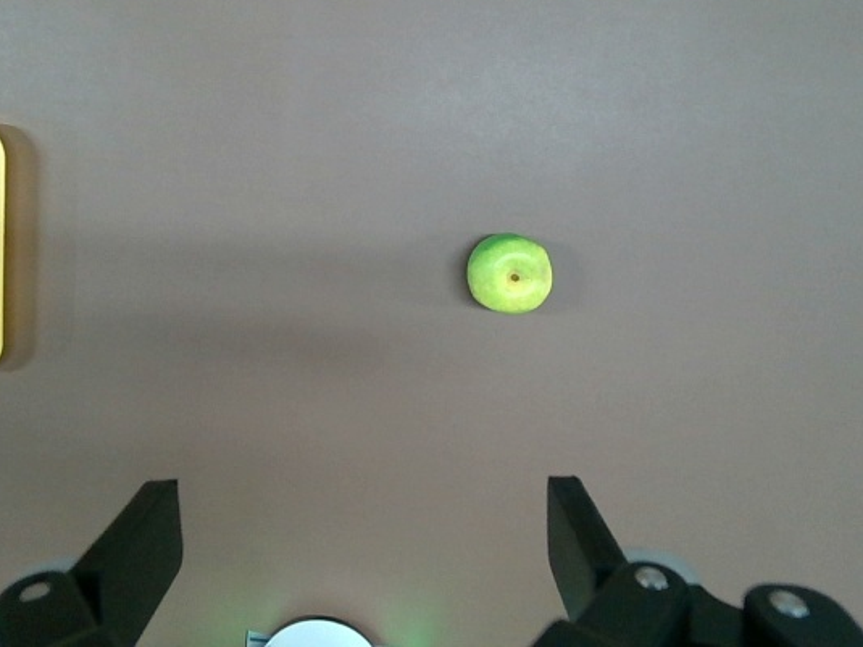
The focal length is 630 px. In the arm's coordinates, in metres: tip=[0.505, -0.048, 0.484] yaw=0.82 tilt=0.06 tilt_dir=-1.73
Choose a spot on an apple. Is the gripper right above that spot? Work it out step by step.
Apple: at (507, 268)
Where the gripper would land: (412, 250)
Error right in the picture ~ 0.089 m
Error up in the picture ~ -0.010 m
Picture right, in the arm's axes = (cos(yaw), sin(yaw)) = (cos(0.82), sin(0.82)) = (0.682, 0.731)
Picture up, in the arm's axes = (-sin(yaw), cos(yaw)) = (-0.731, 0.682)
Move = error right * picture right + error up * picture up = 0.089 * (0.682, 0.731) + (-0.010) * (-0.731, 0.682) = (0.068, 0.058) m
Target = tip + move = (0.505, -0.048) + (0.068, 0.058) = (0.573, 0.010) m
Distance to move = sqrt(0.068**2 + 0.058**2) = 0.089 m
Lined up (within 0.02 m)? 0.089 >= 0.02, so no
